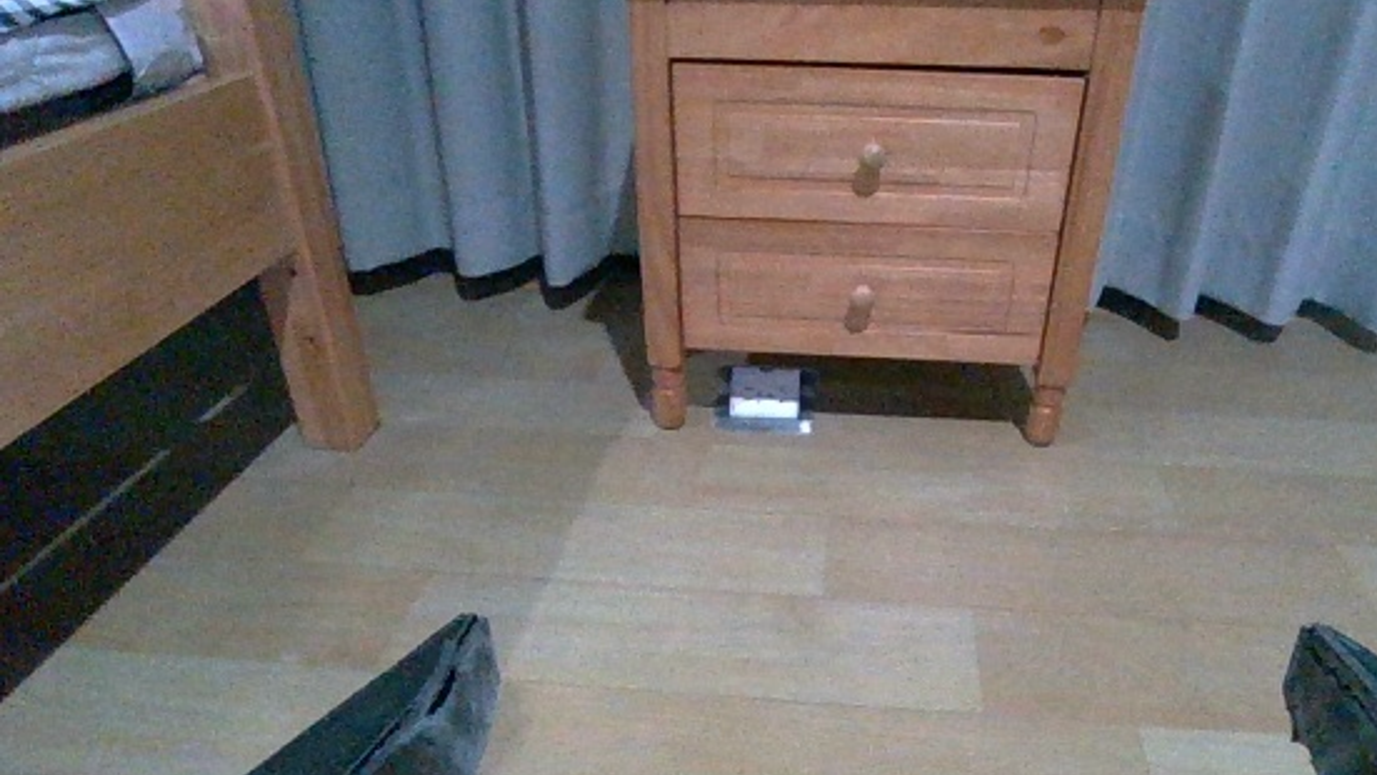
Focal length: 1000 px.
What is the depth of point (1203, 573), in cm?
93.7
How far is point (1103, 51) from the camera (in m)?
0.840
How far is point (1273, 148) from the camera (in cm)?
115.8
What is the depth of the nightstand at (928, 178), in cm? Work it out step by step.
Physical size ~ 42.6 cm
Opposite edges: (638, 165), (1108, 187)
Size in pixels = sqrt((1108 - 638)**2 + (187 - 165)**2) = 471 px
Distance from the camera = focal length * physical size / size in pixels = 1000 * 42.6 / 471 = 90.4 cm
